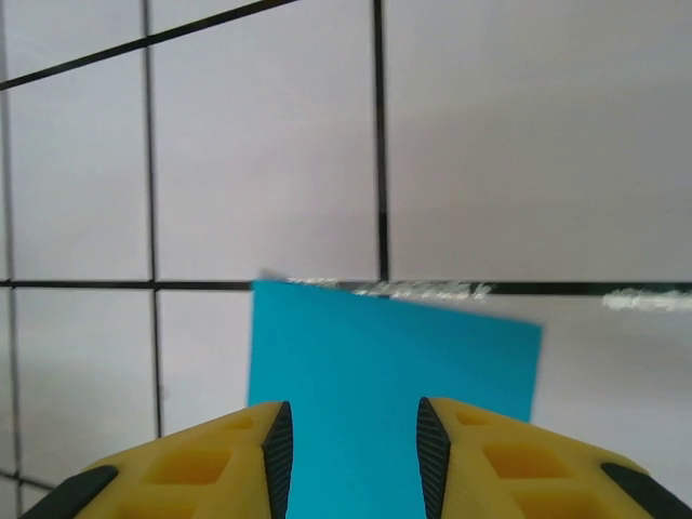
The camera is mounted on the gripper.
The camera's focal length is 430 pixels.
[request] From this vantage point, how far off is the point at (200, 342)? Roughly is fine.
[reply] Somewhere near 17 centimeters.
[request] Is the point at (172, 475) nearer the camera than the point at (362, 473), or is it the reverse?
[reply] The point at (172, 475) is closer to the camera.
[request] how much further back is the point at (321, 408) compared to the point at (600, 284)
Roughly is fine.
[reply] 3 centimeters, approximately.
